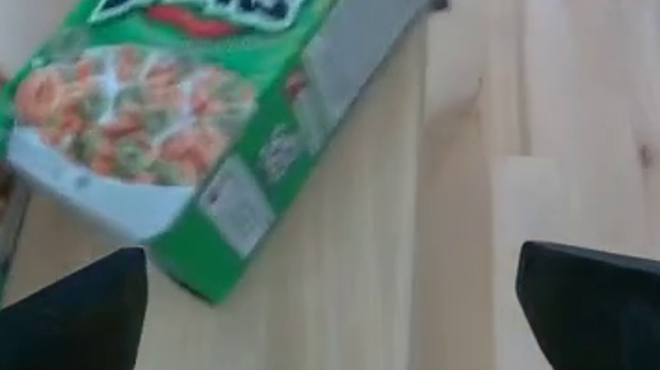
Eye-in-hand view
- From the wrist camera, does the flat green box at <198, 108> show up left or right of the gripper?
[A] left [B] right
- [A] left
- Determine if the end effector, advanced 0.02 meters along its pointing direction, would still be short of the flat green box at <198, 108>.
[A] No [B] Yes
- [B] Yes
